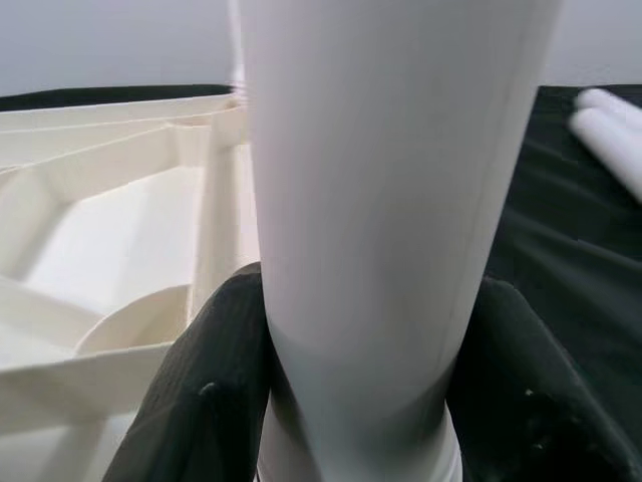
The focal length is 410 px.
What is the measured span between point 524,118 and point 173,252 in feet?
0.631

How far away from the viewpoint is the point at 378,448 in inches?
2.70

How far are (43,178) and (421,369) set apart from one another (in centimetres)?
29.2

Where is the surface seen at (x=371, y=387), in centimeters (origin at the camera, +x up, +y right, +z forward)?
(-2.3, 0.8, 6.1)

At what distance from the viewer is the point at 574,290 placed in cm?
20.3

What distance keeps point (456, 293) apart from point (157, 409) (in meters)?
0.044

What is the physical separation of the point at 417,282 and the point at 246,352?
27 mm

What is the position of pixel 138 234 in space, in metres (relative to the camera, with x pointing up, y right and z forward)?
(0.001, -0.102, 0.230)

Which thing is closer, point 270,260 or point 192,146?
point 270,260

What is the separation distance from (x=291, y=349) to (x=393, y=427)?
2.1cm

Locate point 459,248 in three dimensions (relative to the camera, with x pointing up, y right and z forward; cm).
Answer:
(-0.2, 1.8, 5.3)

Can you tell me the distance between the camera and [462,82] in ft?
0.155

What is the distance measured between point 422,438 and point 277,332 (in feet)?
0.105

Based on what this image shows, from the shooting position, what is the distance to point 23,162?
11.44 inches

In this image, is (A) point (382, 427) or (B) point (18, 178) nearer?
(A) point (382, 427)

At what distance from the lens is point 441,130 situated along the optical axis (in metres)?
0.049

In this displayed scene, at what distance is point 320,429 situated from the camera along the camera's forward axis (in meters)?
0.068

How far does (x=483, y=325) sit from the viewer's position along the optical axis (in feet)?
0.212

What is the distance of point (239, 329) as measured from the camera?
0.207 feet

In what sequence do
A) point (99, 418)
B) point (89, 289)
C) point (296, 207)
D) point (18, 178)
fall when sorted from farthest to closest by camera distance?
point (18, 178)
point (89, 289)
point (99, 418)
point (296, 207)

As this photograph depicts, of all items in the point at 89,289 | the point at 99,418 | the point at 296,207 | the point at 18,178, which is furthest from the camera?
the point at 18,178

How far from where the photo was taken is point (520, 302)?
6.8 cm

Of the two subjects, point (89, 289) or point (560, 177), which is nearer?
point (89, 289)
